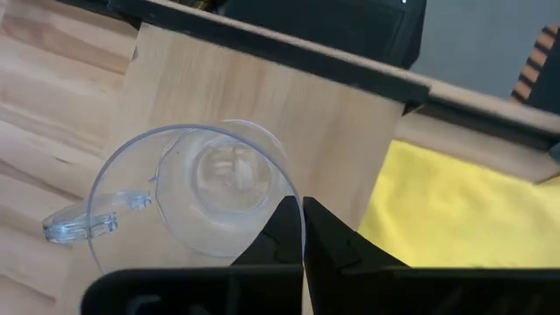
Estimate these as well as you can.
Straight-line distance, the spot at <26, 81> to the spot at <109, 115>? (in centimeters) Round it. 14
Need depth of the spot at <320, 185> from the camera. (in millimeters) 202
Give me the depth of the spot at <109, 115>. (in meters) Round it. 0.38
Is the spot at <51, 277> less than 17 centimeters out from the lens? no
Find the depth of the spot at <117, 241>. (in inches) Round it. 8
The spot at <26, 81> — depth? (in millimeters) 400
